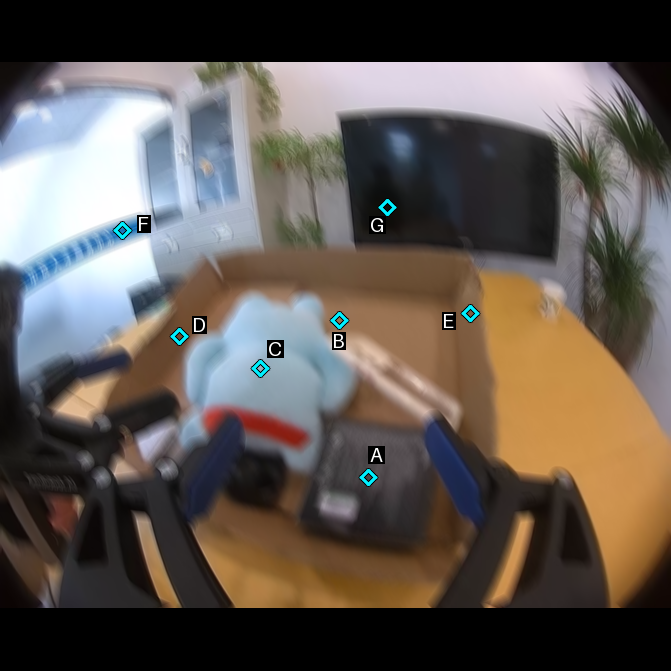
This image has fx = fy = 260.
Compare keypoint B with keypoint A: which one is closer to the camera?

Keypoint A

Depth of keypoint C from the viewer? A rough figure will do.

23 cm

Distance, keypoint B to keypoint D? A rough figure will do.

28 cm

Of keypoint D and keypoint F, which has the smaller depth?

Keypoint D

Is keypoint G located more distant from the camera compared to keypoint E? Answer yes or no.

Yes

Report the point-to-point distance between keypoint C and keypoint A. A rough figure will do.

14 cm

